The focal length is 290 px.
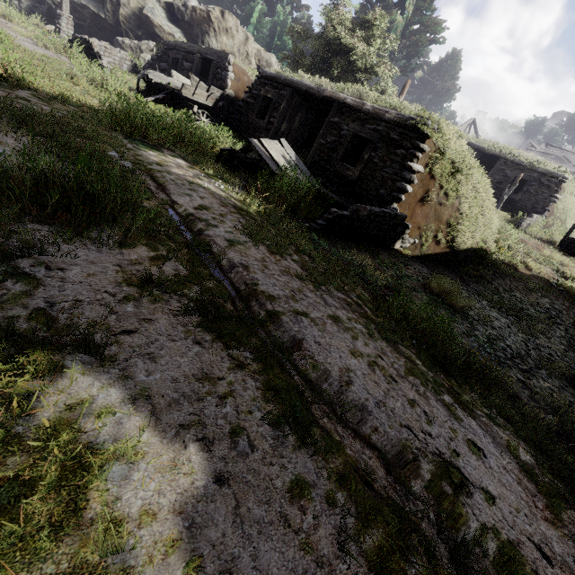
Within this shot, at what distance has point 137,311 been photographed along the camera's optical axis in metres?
2.15

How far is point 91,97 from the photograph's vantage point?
664cm

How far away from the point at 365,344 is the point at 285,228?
9.53 feet

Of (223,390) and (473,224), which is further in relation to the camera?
(473,224)

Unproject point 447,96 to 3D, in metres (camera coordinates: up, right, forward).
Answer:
(30.84, 25.90, 46.44)

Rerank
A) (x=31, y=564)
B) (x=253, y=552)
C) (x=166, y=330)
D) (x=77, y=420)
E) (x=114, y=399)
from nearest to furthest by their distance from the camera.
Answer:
(x=31, y=564), (x=253, y=552), (x=77, y=420), (x=114, y=399), (x=166, y=330)

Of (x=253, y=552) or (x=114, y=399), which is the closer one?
(x=253, y=552)

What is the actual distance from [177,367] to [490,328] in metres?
6.15

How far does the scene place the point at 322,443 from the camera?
6.31ft

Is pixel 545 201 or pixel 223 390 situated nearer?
pixel 223 390

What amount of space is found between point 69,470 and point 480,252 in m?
11.6

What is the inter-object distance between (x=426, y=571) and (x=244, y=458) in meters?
1.14

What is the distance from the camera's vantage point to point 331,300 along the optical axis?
3557 millimetres

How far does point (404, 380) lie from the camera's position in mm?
2844

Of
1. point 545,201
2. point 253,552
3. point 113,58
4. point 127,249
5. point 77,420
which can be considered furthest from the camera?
point 545,201

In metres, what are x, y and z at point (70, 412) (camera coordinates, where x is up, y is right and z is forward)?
(-0.63, -1.09, 1.44)

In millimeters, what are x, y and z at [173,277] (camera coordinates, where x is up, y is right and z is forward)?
(97, -1066, 2697)

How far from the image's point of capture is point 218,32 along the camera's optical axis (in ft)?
62.5

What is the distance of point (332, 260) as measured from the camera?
15.4 feet

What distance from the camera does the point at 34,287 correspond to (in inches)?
77.0

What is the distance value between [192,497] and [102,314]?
1321 mm

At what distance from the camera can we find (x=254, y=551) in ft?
4.23

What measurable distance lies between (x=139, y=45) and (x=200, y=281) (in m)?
22.7
